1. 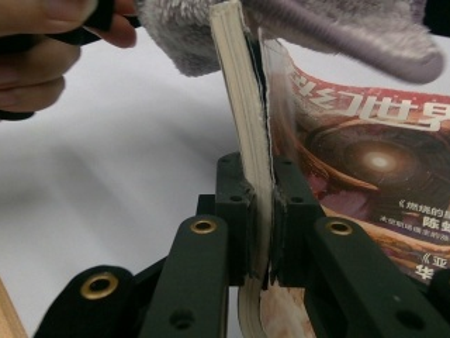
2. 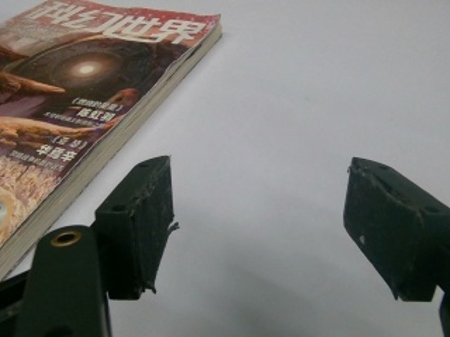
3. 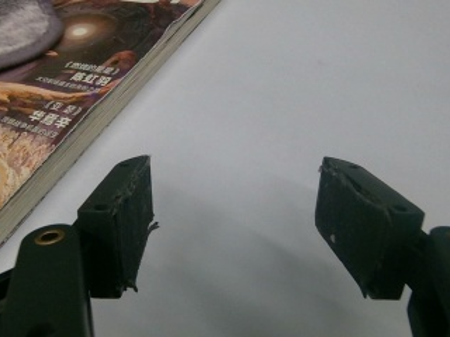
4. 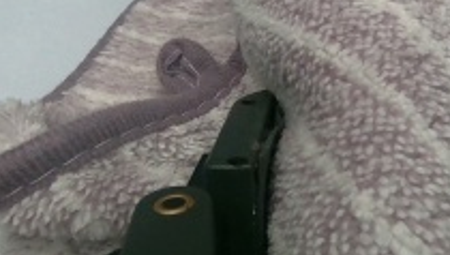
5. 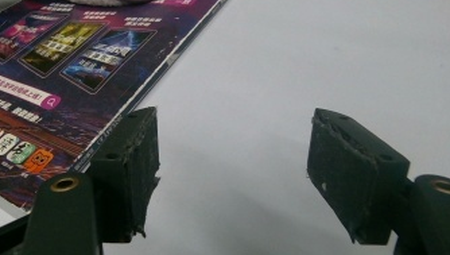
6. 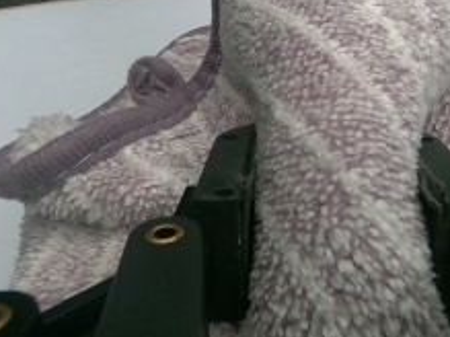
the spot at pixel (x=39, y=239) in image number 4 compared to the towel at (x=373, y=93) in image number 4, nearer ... the towel at (x=373, y=93) in image number 4
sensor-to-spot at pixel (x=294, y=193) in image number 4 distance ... 77 millimeters
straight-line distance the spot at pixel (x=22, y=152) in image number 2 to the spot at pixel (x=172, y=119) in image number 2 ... 84 millimeters
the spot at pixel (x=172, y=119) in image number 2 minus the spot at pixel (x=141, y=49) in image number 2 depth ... -39 millimeters
